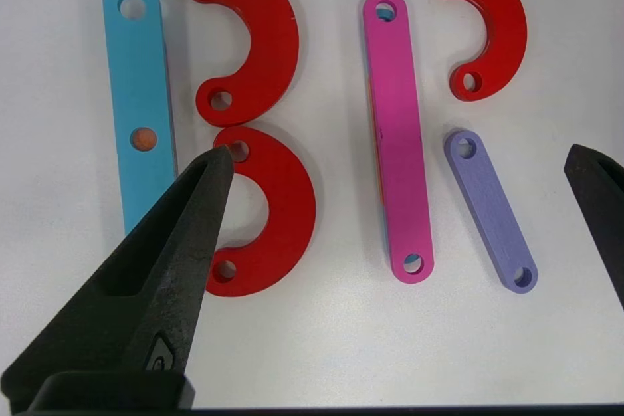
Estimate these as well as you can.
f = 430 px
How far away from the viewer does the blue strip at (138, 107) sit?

around 16.5 cm

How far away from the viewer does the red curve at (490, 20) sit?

around 20.7 cm

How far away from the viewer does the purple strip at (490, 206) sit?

around 20.8 cm

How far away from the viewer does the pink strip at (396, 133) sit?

around 19.5 cm

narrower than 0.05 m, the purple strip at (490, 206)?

yes

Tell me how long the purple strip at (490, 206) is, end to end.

around 8.9 cm

